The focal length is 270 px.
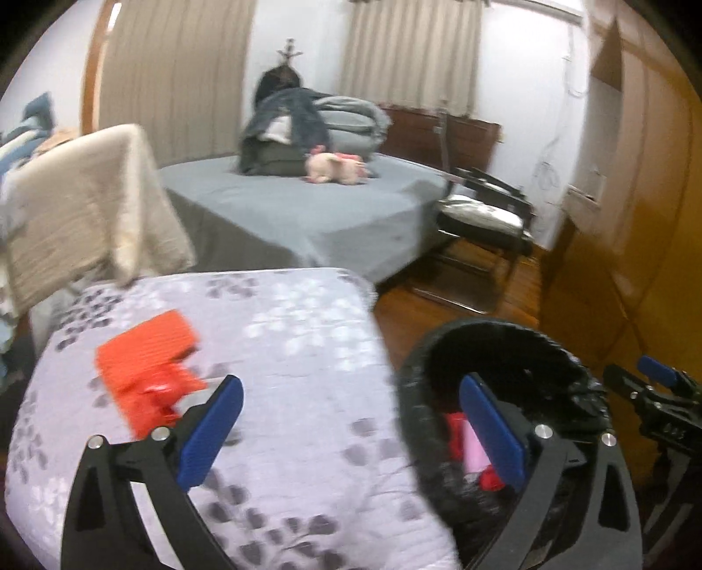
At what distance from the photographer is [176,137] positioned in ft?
5.522

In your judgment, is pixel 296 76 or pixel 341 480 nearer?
pixel 341 480

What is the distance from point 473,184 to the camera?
0.944 metres

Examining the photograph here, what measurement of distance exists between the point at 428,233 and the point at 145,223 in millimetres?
1271

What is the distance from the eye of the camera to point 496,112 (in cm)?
162.1

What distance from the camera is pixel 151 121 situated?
1.393 metres

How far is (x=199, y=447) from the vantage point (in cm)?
6.8

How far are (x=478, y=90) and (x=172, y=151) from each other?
8.958 feet

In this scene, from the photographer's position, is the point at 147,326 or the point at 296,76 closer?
the point at 147,326

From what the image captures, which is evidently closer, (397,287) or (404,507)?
(404,507)

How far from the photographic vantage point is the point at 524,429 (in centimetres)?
6.7

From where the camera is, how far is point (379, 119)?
48.96 inches

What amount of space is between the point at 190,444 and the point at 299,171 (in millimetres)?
1475

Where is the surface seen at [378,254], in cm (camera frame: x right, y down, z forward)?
(10.8, -16.8, 102.1)

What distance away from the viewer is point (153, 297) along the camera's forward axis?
36.2 centimetres

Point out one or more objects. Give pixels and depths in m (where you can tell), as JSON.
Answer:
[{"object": "floral-covered table", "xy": [285, 350], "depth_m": 0.324}, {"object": "orange-red crumpled package", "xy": [145, 364], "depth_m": 0.233}, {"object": "pink plush toy", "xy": [333, 169], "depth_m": 1.164}, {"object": "grey bed", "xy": [285, 211], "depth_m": 0.804}, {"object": "bin", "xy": [504, 346], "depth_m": 0.386}, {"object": "cloth-draped chair", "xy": [87, 206]}]

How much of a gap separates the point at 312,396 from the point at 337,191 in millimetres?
978

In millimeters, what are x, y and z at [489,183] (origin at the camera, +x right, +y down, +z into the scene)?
(783, -651, 1265)
